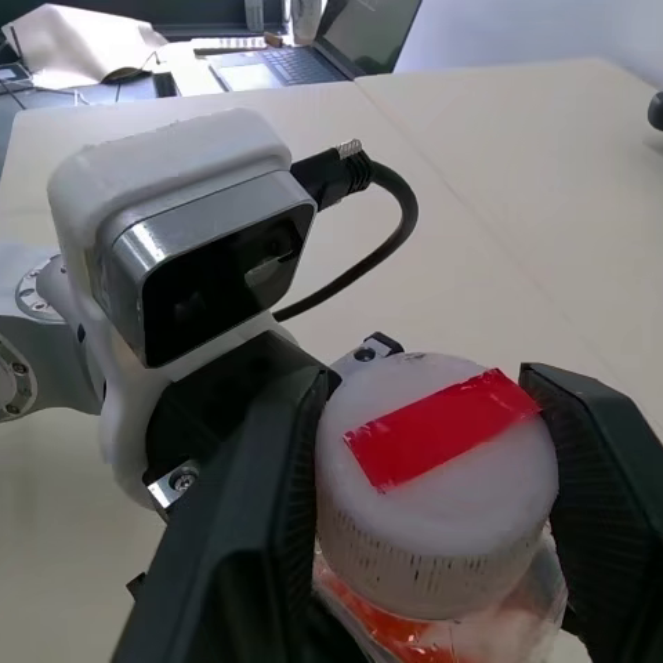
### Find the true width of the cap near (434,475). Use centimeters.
3.6 centimeters.

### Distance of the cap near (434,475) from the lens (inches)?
3.1 inches.

